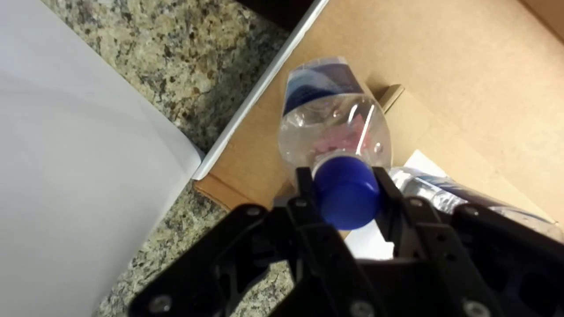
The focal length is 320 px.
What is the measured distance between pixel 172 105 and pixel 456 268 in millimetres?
261

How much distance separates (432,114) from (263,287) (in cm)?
23.6

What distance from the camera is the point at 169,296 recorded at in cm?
8.1

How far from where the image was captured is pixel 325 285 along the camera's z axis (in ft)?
0.254

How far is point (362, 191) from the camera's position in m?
0.142

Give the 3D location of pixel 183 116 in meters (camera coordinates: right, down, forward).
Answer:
(-0.090, -0.038, 0.291)

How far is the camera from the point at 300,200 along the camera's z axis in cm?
13.0

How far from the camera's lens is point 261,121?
29.8 cm

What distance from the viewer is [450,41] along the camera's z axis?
30.2 centimetres

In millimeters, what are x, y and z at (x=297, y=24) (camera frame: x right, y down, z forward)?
(11, -120, 287)

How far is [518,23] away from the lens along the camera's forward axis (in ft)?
1.006

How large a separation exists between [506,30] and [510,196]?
158mm

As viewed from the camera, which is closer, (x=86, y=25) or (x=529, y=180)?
(x=86, y=25)

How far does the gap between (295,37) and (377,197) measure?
6.85 inches

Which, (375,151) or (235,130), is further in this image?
(235,130)

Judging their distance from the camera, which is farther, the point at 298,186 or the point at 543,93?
the point at 543,93

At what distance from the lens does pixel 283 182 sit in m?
0.311
